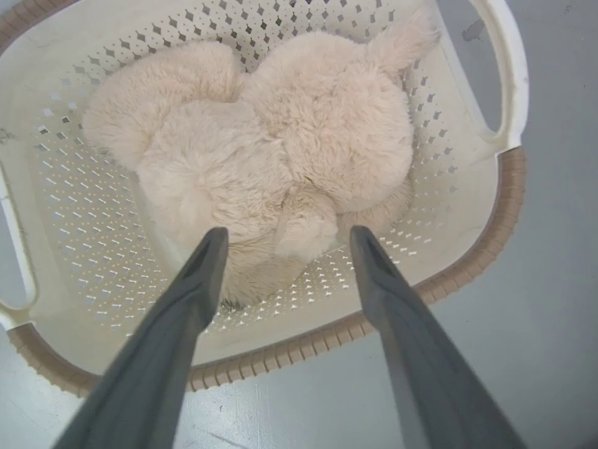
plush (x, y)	(265, 156)
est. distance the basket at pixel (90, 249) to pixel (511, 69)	29 cm
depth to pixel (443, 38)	19 cm
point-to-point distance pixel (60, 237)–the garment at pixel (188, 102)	Garment not found
